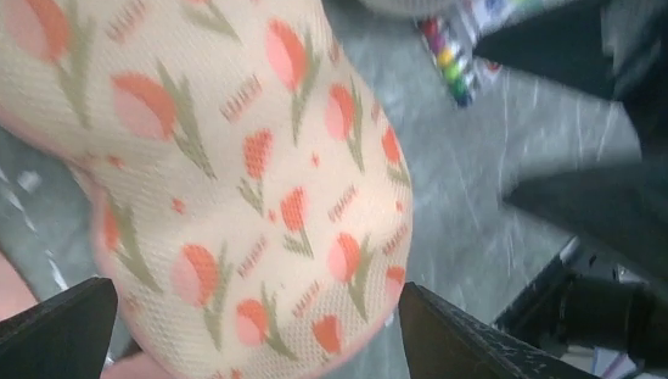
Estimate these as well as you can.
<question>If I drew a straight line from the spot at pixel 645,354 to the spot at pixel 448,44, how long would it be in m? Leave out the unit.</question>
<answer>0.283</answer>
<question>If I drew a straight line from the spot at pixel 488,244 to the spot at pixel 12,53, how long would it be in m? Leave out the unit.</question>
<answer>0.370</answer>
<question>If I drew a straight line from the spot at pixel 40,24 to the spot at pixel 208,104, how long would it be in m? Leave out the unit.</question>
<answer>0.069</answer>
